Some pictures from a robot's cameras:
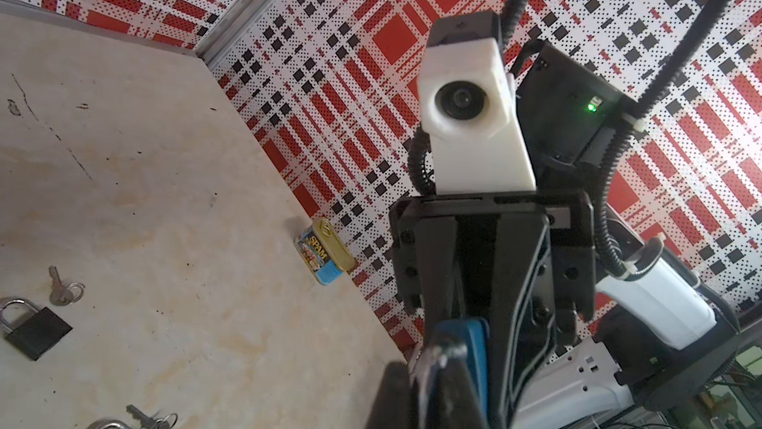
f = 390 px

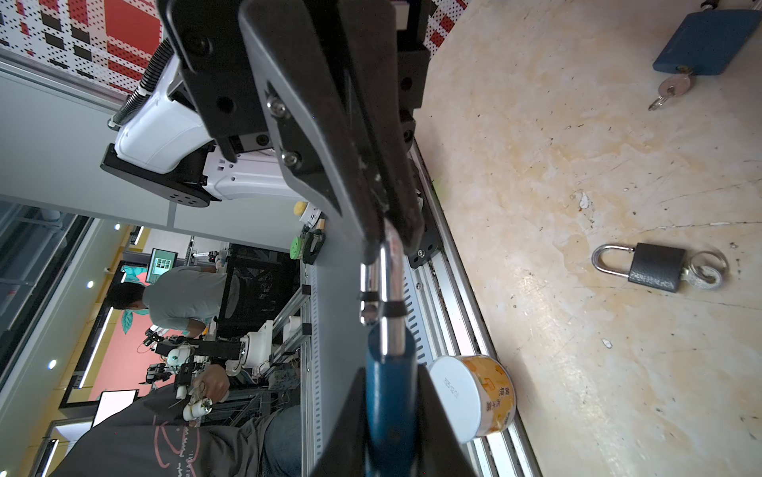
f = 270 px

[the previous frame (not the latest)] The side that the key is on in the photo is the left.
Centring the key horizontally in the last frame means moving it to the left.
